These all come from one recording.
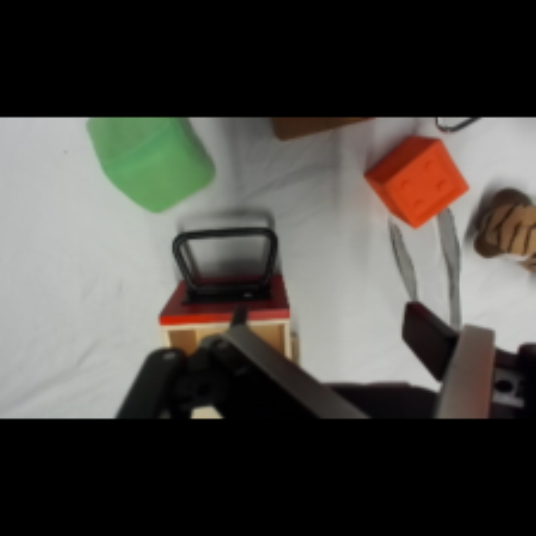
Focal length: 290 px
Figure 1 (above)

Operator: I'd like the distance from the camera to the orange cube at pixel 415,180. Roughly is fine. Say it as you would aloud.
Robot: Twenty-five centimetres
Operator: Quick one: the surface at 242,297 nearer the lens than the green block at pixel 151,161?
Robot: Nope
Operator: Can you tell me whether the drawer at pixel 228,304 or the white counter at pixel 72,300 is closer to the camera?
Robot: The drawer
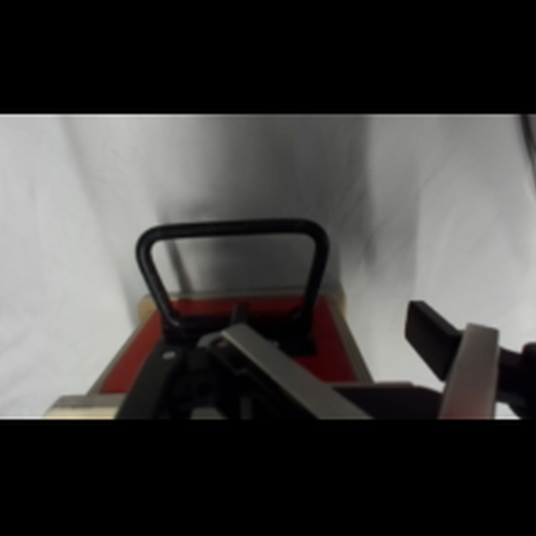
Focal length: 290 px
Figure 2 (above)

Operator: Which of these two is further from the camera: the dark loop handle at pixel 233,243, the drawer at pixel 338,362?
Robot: The dark loop handle
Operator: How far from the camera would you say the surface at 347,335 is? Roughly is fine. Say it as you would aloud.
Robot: Sixteen centimetres
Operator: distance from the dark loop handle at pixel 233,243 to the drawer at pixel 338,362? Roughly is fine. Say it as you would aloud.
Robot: Eleven centimetres
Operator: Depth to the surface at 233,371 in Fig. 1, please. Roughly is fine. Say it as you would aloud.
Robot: Ten centimetres
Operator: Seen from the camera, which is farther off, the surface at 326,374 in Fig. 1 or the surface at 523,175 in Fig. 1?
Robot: The surface at 326,374 in Fig. 1
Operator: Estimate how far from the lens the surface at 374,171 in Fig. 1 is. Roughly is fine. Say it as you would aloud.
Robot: Twenty-eight centimetres
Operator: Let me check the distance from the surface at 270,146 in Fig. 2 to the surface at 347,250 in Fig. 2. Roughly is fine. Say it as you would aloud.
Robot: Nine centimetres
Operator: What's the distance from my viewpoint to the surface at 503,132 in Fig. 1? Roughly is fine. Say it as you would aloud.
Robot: Twenty-eight centimetres
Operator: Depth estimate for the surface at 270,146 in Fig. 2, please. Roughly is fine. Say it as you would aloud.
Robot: Nineteen centimetres
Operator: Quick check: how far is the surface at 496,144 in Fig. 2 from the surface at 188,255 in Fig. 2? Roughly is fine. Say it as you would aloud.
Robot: Twenty-two centimetres
